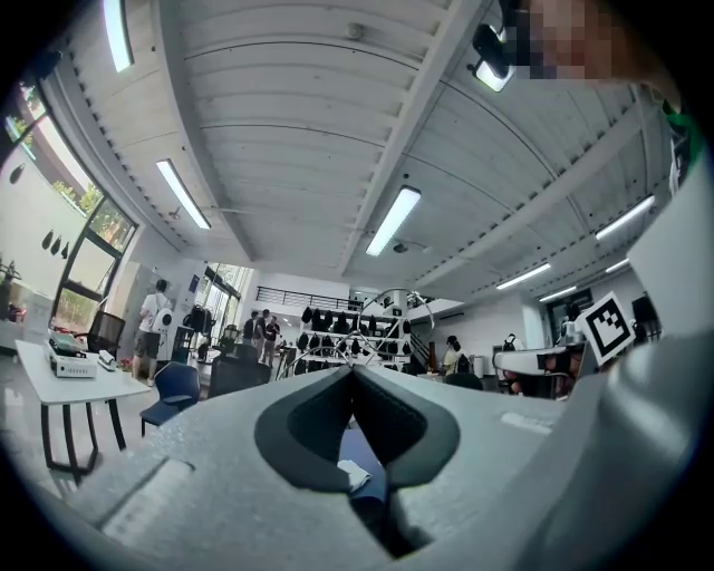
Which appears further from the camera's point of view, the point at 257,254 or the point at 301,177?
the point at 257,254

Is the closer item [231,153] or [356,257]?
[231,153]

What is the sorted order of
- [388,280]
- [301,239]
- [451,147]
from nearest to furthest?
1. [451,147]
2. [301,239]
3. [388,280]

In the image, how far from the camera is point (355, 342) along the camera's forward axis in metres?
2.812

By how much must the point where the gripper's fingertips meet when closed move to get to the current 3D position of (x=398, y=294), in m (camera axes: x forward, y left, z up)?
(3.834, -1.066, -0.238)

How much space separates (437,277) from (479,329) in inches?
138.48

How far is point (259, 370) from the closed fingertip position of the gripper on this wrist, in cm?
143.3

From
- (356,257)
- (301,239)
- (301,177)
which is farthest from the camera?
(356,257)

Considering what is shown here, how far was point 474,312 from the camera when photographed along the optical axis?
5285 millimetres

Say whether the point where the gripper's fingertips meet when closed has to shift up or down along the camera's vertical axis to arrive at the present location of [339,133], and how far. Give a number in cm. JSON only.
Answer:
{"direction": "up", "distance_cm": 139.4}

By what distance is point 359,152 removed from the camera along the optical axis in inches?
54.44

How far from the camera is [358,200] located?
1.959m

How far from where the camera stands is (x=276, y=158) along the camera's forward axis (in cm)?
143.5

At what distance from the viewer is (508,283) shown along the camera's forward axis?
9.308 feet

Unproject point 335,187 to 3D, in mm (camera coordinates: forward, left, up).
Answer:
(1799, 215, 1104)

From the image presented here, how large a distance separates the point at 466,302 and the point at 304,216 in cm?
495.9

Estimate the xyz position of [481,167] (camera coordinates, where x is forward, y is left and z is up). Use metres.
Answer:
(1.318, -1.343, 1.215)

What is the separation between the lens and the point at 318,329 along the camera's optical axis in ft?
9.084

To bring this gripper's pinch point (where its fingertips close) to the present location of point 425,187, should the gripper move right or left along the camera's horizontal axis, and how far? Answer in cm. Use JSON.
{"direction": "right", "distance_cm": 81.2}

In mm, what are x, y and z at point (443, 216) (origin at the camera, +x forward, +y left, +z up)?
(2074, -1231, 908)

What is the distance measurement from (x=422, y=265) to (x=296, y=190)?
9.011ft

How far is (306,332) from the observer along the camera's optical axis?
262.7 cm

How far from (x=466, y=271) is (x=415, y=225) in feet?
6.713

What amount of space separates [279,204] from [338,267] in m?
1.809

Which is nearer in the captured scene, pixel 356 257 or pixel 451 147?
pixel 451 147

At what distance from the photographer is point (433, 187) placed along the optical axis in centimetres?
167.6

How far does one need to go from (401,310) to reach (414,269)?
0.947m
